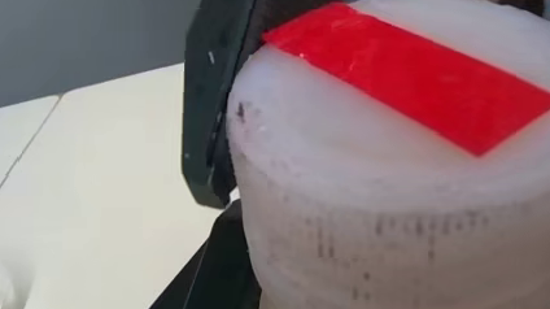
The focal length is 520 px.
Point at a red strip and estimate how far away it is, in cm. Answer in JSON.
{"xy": [470, 101], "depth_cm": 5.6}
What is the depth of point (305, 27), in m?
0.062
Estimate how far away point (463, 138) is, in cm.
5.4
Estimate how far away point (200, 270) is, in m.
0.070
